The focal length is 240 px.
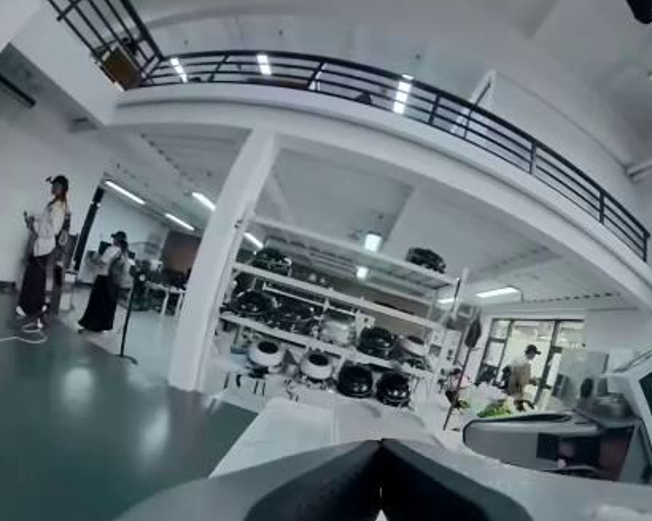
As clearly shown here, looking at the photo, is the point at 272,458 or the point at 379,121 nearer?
the point at 272,458

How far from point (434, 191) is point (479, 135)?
1.001m

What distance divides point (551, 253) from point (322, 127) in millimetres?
2924

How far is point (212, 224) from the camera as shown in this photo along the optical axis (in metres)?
2.031

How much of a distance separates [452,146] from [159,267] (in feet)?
21.677

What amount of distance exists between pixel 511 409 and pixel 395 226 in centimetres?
306.9

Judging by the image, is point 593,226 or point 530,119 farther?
point 530,119

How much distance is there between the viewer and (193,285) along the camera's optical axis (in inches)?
76.12

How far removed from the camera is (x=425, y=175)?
1.956 m

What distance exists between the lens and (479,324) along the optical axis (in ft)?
6.214

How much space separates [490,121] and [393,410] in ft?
10.656

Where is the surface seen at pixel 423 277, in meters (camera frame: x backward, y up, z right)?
(-2.246, -0.141, 0.954)

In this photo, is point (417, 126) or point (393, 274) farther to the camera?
point (393, 274)

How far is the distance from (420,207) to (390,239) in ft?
3.620

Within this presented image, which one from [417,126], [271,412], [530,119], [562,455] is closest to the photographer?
[562,455]

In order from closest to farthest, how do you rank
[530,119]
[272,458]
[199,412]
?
[272,458], [199,412], [530,119]

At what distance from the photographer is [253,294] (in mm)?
2143

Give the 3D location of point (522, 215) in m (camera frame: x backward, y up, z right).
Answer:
(-1.806, 0.520, 1.760)

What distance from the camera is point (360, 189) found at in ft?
10.183

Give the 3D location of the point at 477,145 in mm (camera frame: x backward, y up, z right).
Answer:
(-2247, 1332, 1538)

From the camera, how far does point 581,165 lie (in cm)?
222.3

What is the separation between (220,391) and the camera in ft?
7.506

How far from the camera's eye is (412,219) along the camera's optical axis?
308.5cm
